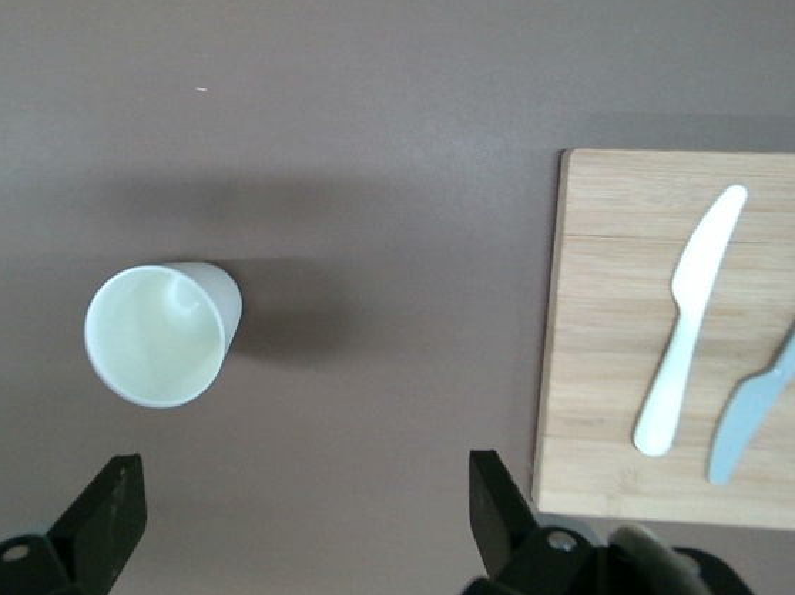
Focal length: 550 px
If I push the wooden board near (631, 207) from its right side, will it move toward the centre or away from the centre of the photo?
Toward the centre.
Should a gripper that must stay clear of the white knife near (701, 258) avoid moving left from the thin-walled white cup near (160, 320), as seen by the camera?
No.
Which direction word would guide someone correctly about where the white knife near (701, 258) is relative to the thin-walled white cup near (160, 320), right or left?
Right.
